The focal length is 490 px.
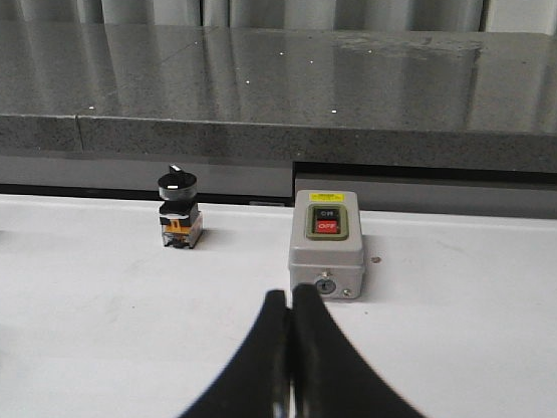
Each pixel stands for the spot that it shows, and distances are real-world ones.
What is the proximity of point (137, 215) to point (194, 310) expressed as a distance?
17.1 centimetres

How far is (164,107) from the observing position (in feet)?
1.777

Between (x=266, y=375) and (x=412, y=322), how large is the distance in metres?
0.324

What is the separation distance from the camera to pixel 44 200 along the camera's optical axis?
1.808 ft

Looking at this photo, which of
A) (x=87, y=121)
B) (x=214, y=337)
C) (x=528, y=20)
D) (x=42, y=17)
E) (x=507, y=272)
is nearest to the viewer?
(x=214, y=337)

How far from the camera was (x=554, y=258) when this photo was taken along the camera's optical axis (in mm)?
452

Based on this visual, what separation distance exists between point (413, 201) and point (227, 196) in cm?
20.4

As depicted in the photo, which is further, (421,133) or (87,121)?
(87,121)

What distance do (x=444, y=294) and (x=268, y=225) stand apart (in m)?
0.184

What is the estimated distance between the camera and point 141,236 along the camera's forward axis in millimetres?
486

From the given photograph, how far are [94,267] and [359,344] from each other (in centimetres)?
23.9

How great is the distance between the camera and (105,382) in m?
0.331

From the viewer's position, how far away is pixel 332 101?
563mm

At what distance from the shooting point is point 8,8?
3.853 ft

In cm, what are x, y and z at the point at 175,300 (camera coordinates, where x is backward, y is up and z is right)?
(-40.1, -7.3, -8.3)

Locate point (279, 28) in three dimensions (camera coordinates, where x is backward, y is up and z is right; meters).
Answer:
(-1.137, 0.419, 0.002)

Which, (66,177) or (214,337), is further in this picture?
(66,177)

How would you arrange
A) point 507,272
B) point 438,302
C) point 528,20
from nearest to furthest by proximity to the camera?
point 438,302, point 507,272, point 528,20

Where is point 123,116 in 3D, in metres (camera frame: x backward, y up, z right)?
(-0.511, 0.096, -0.159)

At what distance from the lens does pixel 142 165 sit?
1.780 ft

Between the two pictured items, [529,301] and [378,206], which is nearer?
[529,301]

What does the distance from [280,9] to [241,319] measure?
2.996 ft

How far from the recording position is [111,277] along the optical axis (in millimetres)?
429
